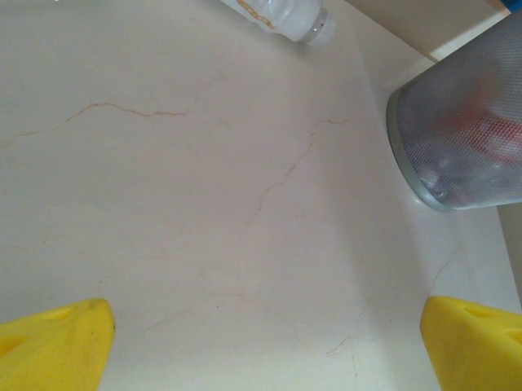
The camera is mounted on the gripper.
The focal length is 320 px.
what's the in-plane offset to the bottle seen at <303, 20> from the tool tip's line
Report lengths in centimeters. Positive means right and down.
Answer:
(+4.1, -9.2)
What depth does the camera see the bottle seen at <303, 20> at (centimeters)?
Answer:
33.5
